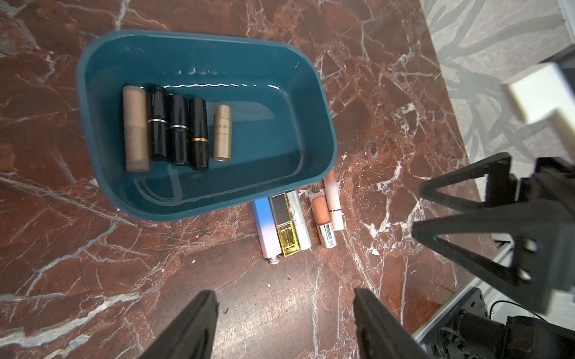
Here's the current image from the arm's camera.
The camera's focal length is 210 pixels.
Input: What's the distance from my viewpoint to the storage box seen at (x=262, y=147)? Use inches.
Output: About 11.6 in.
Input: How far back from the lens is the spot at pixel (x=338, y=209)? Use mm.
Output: About 317 mm.
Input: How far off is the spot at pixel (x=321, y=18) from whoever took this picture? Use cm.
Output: About 39.5 cm.
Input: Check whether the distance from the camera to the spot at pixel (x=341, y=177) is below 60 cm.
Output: Yes.
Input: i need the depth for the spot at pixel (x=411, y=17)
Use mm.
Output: About 540 mm.
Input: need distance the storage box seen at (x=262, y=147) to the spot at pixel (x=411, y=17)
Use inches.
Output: About 21.6 in.
